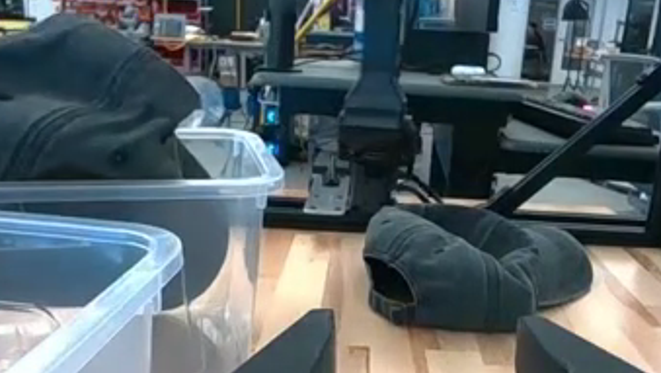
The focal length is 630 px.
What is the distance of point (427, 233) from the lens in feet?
1.659

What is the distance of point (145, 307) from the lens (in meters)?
0.279

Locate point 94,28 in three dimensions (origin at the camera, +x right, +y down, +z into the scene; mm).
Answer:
(-151, -101, 428)

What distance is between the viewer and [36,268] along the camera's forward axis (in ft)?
1.076

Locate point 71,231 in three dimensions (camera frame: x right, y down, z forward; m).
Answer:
(-0.128, 0.023, 0.323)

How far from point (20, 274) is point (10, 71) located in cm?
14.5

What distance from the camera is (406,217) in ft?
1.750

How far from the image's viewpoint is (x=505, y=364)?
16.39 inches

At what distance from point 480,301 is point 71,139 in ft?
1.003

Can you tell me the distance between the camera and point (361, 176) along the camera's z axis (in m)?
0.698

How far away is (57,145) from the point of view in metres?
0.377

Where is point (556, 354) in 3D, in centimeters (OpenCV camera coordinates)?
(3.2, 2.4, 8.6)

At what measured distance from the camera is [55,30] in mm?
419

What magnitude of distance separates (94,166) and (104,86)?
0.061 meters

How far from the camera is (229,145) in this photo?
515 mm

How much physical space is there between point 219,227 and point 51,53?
0.509 ft
